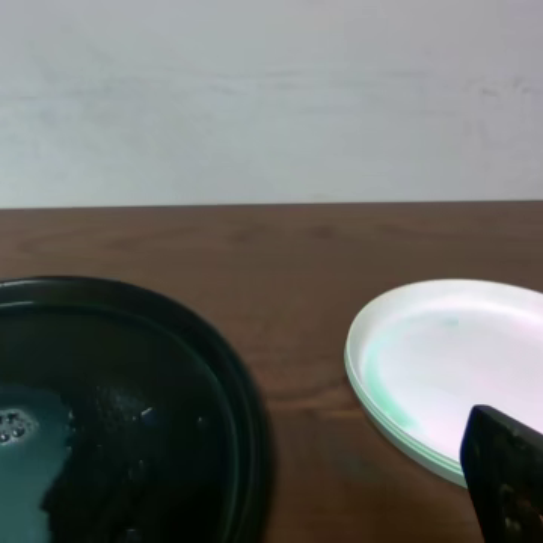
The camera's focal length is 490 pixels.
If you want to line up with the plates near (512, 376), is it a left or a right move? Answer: Right.
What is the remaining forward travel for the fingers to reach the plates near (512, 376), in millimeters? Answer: 197 mm.
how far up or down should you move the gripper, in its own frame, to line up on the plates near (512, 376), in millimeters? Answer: 129 mm down.
